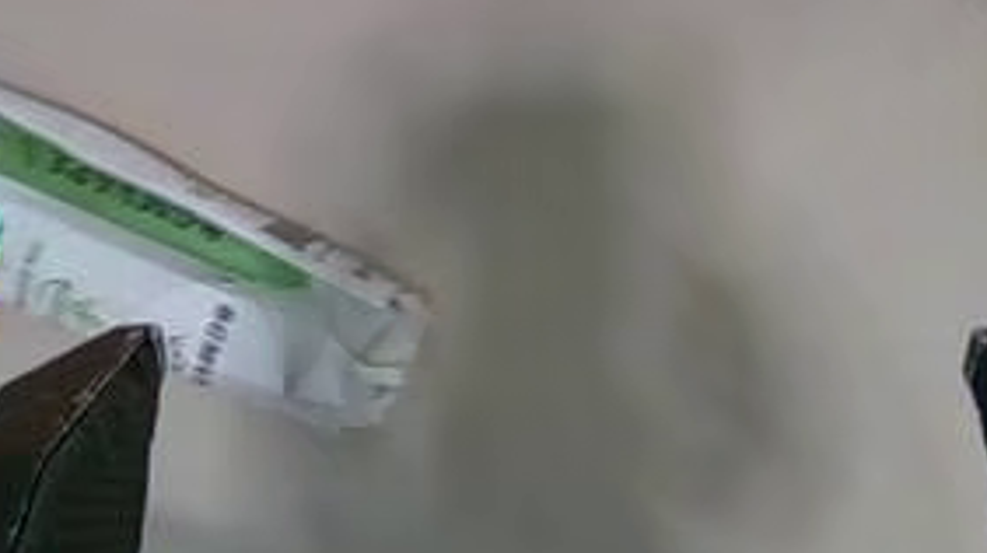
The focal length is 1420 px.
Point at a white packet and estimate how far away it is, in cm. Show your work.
Location: (278, 316)
Opposite edges: (52, 317), (129, 144)
Apparent size = √((129 − 52)² + (317 − 144)²) = 189 px
Actual size ≈ 3.6 cm
Depth = focal length × actual size ÷ apparent size = 1420 × 3.6 ÷ 189 = 27.0 cm
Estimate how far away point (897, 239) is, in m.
0.270
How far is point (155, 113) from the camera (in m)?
0.278
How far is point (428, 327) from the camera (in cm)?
27.2
